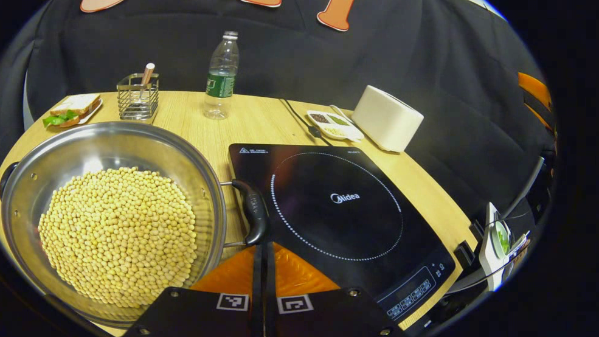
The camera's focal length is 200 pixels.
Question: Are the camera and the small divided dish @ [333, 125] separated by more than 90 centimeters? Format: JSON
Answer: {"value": false}

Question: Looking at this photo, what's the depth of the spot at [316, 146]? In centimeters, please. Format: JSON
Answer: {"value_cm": 33.2}

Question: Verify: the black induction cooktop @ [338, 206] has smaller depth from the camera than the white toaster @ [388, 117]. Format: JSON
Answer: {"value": true}

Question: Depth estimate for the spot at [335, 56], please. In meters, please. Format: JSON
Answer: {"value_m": 0.658}

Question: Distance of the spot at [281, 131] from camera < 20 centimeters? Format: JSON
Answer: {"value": false}

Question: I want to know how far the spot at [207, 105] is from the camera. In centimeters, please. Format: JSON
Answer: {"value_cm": 37.3}

